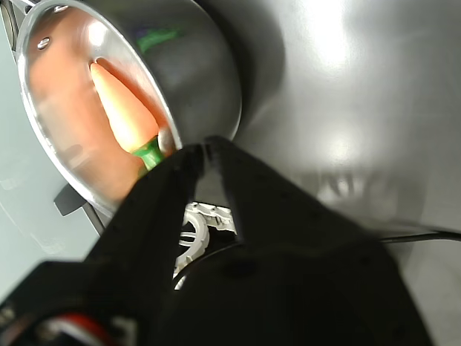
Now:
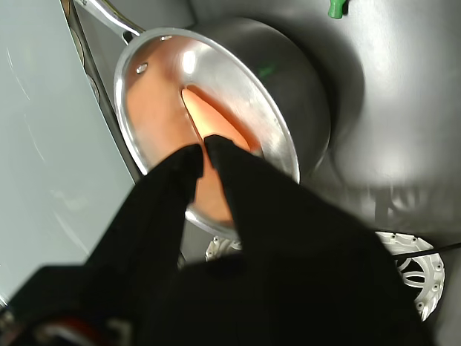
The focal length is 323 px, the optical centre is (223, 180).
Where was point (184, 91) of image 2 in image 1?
[93, 65]
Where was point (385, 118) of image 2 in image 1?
[311, 93]
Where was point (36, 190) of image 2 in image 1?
out of view
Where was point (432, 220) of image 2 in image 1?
[370, 212]
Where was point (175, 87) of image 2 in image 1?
[83, 61]
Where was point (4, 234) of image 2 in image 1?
out of view
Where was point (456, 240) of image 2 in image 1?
[400, 236]
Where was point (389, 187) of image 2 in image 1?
[316, 173]
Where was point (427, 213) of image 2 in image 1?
[363, 205]
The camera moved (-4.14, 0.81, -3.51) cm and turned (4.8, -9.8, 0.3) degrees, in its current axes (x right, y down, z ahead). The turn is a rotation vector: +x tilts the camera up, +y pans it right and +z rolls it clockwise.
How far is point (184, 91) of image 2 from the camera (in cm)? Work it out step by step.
Same point in image 1: (93, 65)
Lens distortion: too large to triangulate
Depth by eye ≈ 37.2 cm
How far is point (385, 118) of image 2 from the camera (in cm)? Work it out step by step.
Same point in image 1: (311, 93)
Lens distortion: too large to triangulate
Depth by eye ≈ 25.2 cm
